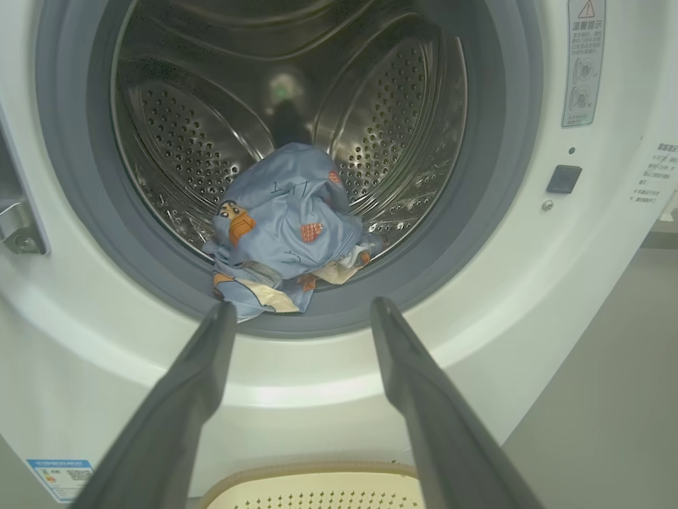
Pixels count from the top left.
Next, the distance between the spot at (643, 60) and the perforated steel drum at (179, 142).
Roughly 56.8 cm.

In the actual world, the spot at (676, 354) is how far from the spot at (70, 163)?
Roughly 123.1 cm.

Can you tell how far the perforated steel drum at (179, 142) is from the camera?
Roughly 55.9 cm.

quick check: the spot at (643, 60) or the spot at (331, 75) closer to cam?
The spot at (643, 60).

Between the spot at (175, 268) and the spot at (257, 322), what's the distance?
Roughly 8.6 cm.

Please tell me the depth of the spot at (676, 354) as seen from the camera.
Roughly 86.0 cm.

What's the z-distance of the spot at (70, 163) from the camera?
Roughly 21.4 cm.

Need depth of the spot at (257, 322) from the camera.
Roughly 31.2 cm.

